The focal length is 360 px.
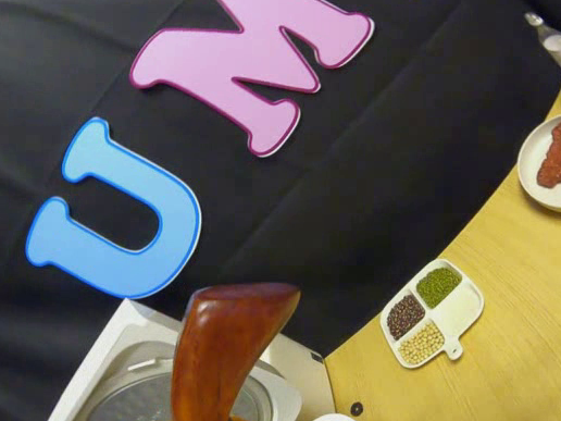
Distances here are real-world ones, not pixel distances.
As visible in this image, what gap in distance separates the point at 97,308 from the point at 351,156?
1.958 feet

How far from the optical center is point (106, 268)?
1.952ft

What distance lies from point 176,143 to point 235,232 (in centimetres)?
20.4

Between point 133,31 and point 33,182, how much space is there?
36.9cm

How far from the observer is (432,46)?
0.54 metres

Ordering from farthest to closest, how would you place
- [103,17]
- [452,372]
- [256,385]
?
[103,17] → [452,372] → [256,385]

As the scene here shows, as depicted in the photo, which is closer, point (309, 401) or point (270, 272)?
point (309, 401)

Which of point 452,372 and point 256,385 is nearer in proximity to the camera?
point 256,385

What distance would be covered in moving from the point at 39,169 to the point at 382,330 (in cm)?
70.0

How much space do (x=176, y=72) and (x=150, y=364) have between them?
1.624ft

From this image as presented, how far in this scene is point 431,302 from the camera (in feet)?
1.63

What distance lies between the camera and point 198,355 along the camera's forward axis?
0.09m

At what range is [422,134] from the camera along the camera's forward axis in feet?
1.93

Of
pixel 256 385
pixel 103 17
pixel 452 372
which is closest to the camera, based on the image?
pixel 256 385

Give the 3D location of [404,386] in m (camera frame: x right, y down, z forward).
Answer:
(0.198, 0.274, 0.424)

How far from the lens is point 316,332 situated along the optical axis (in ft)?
2.25

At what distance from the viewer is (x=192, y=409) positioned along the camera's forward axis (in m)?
0.09

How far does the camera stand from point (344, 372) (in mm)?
551

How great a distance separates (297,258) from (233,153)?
0.24 metres

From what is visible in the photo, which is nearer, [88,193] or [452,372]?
[452,372]

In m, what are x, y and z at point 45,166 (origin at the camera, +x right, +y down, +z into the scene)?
(-0.420, -0.109, 0.530)

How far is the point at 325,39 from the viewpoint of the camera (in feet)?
1.72

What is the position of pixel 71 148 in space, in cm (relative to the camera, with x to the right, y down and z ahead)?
(-35.9, -14.0, 53.0)
